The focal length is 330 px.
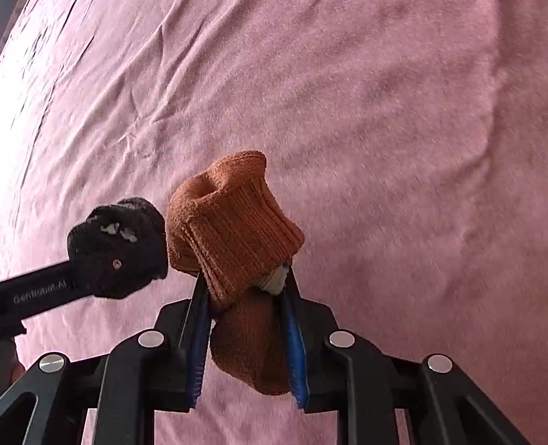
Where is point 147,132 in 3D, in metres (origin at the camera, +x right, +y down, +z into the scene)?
(-0.122, -0.087, 0.294)

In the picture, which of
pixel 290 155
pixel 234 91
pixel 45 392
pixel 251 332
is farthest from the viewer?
pixel 234 91

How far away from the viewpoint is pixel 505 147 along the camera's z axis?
14.9 cm

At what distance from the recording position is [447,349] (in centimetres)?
15.8

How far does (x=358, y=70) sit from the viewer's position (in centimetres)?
19.6

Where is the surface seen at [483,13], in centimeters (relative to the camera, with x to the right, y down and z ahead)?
(14.3, -13.1, 15.0)

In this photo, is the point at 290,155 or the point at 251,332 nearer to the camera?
the point at 251,332

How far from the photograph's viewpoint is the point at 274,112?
0.742 feet

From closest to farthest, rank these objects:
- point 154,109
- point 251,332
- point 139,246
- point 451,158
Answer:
point 251,332, point 451,158, point 139,246, point 154,109

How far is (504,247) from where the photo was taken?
148 mm

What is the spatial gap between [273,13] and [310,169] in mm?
142

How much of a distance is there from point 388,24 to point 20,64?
0.97 m

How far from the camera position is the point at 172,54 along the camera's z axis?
28.8cm

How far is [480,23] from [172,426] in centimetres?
39.6

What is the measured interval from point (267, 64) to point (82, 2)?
1.744 feet

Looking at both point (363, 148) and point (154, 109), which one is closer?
point (363, 148)

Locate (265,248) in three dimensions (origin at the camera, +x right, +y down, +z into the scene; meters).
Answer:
(-0.003, 0.009, 0.107)

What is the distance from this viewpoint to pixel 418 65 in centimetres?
17.6

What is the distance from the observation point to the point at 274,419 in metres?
0.20

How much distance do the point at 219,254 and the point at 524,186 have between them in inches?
6.50

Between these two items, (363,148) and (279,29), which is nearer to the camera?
(363,148)

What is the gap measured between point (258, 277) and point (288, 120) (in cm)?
14.4

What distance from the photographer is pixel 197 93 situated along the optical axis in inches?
10.45
